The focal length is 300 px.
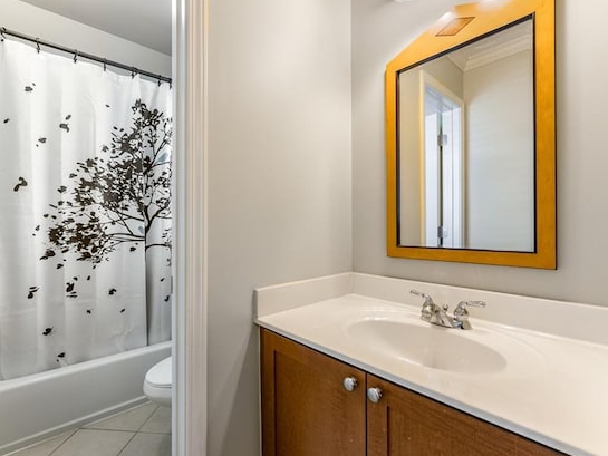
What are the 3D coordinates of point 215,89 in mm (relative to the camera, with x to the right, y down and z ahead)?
(-298, -464, 990)

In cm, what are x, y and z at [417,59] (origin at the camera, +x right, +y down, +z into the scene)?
(46, -68, 125)

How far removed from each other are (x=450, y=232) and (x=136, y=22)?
2.29 metres

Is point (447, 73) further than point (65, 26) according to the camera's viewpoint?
No

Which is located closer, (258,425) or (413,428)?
(413,428)

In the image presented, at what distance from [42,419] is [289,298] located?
145cm

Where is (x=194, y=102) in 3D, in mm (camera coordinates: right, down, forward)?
(-350, -401, 935)

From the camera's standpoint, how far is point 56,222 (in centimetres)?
162

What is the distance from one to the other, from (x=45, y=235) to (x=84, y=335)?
617 mm

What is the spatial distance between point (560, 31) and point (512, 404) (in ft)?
3.48

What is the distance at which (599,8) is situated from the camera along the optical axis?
35.4 inches

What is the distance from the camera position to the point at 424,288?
122 cm

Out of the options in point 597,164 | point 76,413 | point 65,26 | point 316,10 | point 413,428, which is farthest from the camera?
point 65,26

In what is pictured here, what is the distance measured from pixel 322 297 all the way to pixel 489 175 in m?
0.78

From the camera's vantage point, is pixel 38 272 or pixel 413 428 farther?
pixel 38 272

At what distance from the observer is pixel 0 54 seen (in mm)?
1449

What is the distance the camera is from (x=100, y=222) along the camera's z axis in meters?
1.79

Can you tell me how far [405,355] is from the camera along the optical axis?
108 centimetres

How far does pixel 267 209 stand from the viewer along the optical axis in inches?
45.1

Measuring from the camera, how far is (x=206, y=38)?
37.7 inches

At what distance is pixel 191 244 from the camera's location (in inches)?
37.1

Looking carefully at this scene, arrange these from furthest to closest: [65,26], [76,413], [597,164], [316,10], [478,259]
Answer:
1. [65,26]
2. [76,413]
3. [316,10]
4. [478,259]
5. [597,164]

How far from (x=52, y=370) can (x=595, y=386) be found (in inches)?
86.6
